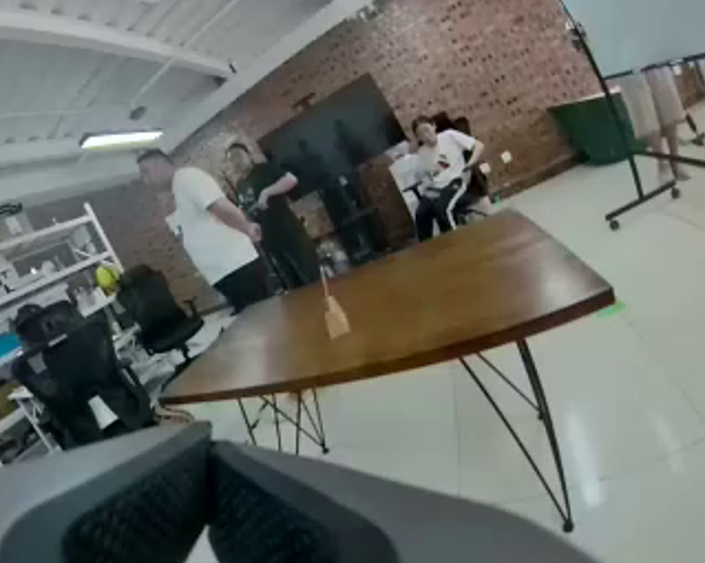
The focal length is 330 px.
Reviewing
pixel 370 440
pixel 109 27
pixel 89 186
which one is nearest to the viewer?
pixel 370 440

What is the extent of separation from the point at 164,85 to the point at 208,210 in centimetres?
276.1

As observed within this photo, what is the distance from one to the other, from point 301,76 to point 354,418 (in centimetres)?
353.6

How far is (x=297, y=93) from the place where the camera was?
353.8 cm

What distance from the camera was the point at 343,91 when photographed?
2871 mm

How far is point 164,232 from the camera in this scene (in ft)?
14.37

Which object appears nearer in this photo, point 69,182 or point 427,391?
point 427,391

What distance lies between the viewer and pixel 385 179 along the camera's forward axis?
365.7cm

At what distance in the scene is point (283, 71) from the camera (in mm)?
3461

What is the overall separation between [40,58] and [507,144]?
14.305 feet

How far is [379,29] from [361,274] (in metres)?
3.39

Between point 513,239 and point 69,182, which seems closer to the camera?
point 513,239

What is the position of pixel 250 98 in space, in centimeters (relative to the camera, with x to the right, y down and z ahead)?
(-108.5, -223.0, 360.6)

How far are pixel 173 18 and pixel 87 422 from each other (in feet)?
10.41

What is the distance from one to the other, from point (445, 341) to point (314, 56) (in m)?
3.83

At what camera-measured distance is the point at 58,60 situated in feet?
5.09

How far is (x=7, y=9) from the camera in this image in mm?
842

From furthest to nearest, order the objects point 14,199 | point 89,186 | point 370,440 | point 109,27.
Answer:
point 89,186
point 14,199
point 109,27
point 370,440

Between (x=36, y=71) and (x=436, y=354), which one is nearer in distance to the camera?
(x=436, y=354)

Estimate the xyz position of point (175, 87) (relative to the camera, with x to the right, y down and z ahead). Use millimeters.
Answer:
(-1924, -2359, 3209)

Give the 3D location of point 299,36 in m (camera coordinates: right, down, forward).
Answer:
(-0.390, -2.760, 3.294)

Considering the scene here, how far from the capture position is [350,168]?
308.3 centimetres

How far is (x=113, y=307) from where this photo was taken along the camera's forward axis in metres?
2.98
